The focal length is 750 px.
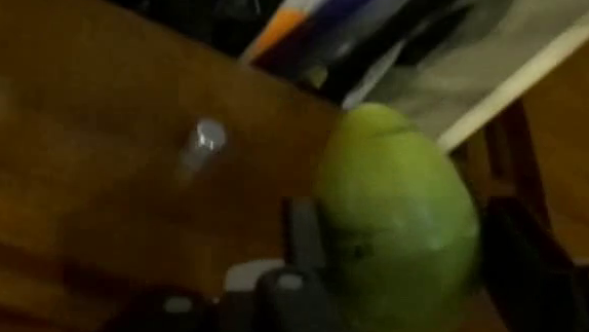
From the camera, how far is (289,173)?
0.993ft

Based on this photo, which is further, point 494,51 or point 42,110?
point 494,51

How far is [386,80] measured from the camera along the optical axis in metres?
0.447

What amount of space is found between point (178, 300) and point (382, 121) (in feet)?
0.239

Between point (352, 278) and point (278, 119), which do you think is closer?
point (352, 278)

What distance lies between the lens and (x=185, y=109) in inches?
11.51

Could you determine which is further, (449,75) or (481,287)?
(449,75)

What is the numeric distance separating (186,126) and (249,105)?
3.5 centimetres

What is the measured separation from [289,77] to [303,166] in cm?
5.9

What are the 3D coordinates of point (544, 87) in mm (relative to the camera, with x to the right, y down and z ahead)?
(156, -49, 479)

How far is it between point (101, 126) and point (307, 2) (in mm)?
115

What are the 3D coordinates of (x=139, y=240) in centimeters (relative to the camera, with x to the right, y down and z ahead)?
(-5.2, 2.5, 25.1)

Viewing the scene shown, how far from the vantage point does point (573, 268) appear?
0.133 m

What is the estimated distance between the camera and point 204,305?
11.9 centimetres

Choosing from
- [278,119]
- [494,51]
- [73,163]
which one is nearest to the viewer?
[73,163]

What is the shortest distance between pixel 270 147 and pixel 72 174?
86 mm

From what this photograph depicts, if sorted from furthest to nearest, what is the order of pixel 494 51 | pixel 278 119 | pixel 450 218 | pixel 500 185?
pixel 500 185 → pixel 494 51 → pixel 278 119 → pixel 450 218

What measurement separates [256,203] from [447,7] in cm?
11.5

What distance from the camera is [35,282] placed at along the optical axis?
24.0cm

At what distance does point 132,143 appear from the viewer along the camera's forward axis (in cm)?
27.1

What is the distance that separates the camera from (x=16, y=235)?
9.02 inches

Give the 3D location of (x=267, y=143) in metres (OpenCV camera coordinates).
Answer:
(-0.011, -0.009, 0.306)

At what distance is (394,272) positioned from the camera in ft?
0.518
